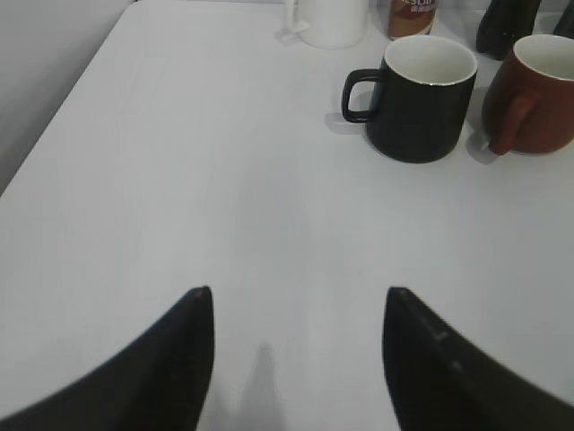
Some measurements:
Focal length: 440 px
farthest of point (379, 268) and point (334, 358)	point (379, 268)
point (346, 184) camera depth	39.9 cm
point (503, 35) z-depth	51.8 cm
